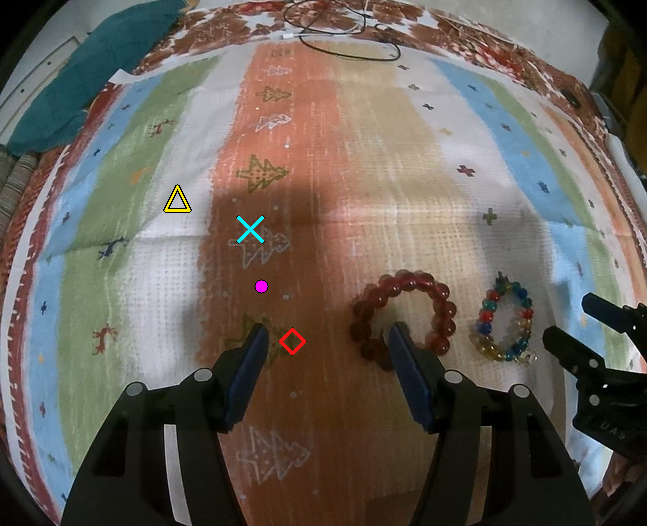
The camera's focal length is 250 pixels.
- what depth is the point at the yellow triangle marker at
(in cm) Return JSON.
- {"value_cm": 17.3}
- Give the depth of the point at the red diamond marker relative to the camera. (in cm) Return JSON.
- {"value_cm": 14.3}
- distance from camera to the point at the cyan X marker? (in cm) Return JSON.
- {"value_cm": 16.9}
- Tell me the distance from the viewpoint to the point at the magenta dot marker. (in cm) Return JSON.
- {"value_cm": 15.4}
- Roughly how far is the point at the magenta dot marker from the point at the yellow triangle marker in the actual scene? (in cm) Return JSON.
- {"value_cm": 10.8}
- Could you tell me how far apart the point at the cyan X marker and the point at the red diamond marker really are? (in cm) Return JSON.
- {"value_cm": 8.2}
